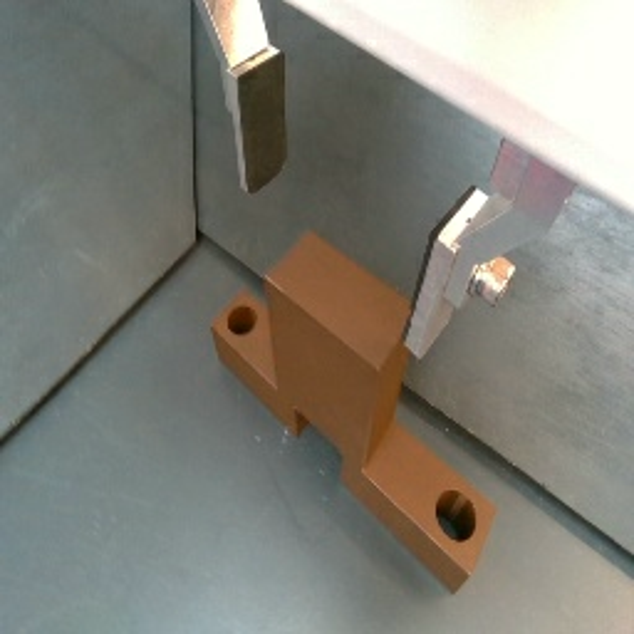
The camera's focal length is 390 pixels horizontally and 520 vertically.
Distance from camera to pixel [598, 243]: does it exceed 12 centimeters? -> yes
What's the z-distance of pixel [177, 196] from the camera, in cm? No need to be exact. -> about 31 centimeters
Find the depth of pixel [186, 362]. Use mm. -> about 272 millimeters
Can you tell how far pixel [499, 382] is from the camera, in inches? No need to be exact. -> about 9 inches
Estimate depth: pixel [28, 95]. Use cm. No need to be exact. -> about 26 centimeters
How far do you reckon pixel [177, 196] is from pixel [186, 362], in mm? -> about 108 millimeters
